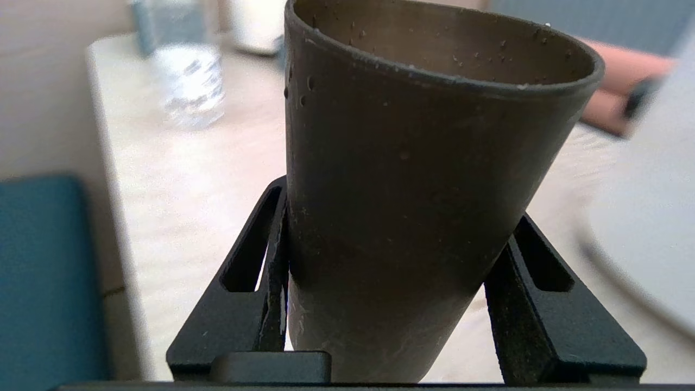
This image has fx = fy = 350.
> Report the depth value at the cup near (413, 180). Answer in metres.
0.058
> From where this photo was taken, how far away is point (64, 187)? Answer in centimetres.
81.0
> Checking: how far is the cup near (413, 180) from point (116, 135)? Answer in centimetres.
44.3
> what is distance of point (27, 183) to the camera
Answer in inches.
32.0
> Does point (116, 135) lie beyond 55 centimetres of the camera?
No.
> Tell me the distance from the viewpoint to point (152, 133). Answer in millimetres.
410
